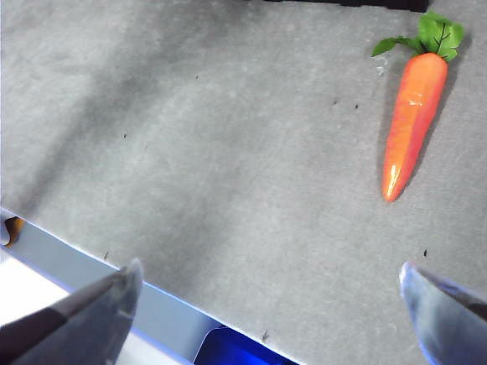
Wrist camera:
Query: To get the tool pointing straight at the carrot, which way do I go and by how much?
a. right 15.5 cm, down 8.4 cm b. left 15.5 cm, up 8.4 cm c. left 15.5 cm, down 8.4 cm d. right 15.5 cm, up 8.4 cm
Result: d.
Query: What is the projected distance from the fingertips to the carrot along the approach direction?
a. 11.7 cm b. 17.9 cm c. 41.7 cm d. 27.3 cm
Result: d.
